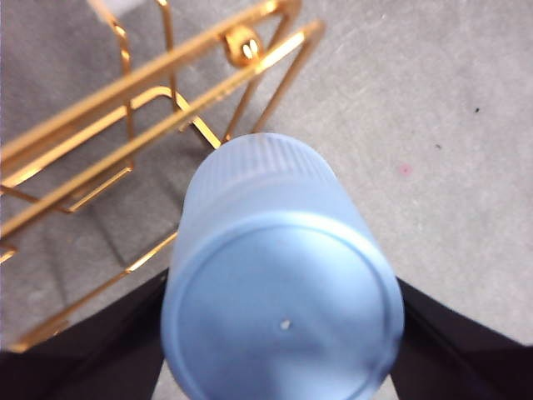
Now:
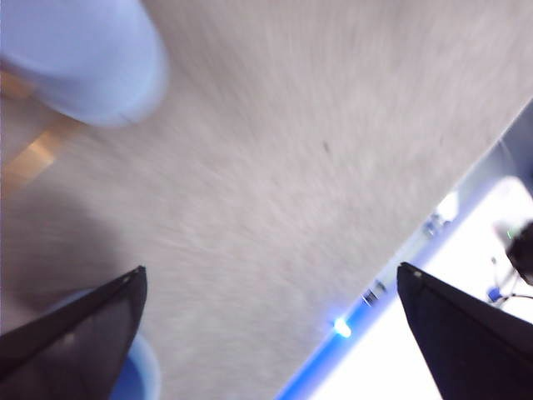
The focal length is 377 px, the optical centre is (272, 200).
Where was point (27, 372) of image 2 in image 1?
on the gripper
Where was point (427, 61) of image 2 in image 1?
out of view
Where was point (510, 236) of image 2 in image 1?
out of view
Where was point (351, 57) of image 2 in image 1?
[484, 234]
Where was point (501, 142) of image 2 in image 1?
out of view
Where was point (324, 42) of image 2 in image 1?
[455, 218]
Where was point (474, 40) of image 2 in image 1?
out of view
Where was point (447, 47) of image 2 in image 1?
out of view
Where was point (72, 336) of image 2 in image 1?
on the gripper
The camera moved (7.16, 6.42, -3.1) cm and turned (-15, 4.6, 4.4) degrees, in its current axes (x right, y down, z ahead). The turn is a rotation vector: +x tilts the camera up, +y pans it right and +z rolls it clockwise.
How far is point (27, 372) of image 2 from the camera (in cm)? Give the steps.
Match in image 1: it moves with the camera, so can't triangulate
Depth by eye ≈ 7.6 cm
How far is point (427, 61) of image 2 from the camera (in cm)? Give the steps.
Match in image 1: out of view, so can't triangulate
Depth by eye ≈ 36.7 cm
